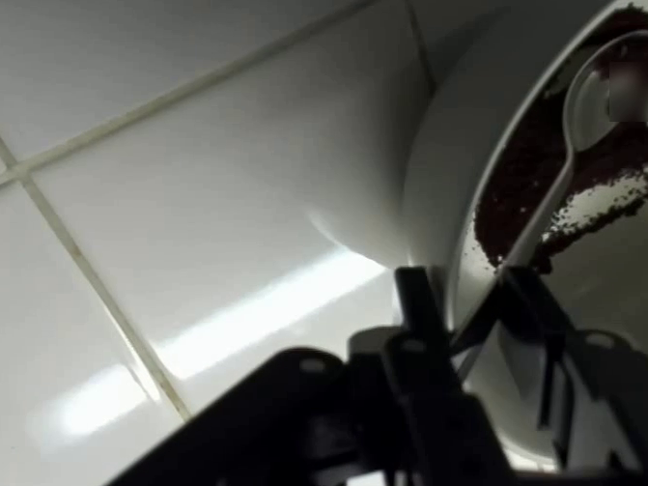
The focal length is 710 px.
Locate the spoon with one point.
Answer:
(554,194)

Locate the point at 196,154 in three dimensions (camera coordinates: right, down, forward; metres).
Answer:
(-0.035, -0.025, 0.195)

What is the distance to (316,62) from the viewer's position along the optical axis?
0.19 metres

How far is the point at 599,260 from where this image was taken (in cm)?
24.5

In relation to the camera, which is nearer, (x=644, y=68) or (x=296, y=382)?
(x=296, y=382)

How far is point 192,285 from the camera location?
214mm

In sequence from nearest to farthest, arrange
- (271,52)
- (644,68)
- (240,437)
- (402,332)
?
(240,437) < (402,332) < (271,52) < (644,68)

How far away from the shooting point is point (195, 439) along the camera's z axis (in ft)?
0.34

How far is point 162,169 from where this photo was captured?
0.19 metres

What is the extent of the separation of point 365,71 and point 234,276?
0.07 m

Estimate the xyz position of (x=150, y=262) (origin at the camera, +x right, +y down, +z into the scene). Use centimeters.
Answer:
(-5.0, 0.6, 20.5)

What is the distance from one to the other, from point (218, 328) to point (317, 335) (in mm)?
34

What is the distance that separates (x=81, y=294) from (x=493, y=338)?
0.12 meters

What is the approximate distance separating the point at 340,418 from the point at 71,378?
4.88 inches

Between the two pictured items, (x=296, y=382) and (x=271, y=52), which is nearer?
(x=296, y=382)

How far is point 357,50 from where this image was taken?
0.646ft

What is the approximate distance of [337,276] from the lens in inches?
9.08

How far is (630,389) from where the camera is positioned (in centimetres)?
10.7
